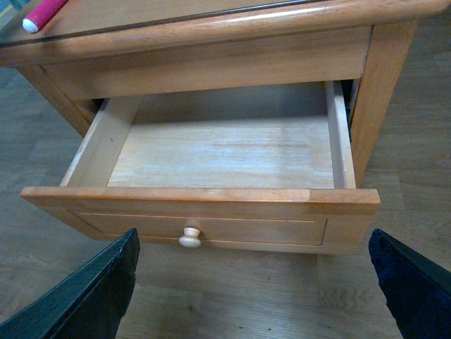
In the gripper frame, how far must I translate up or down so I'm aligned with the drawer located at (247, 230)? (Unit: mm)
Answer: 135 down
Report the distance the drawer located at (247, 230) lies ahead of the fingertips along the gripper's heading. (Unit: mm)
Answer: 155
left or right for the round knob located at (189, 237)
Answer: left
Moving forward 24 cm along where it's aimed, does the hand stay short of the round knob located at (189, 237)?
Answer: no
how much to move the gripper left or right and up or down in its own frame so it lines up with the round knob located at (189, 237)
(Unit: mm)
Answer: 49 to the left / 149 down
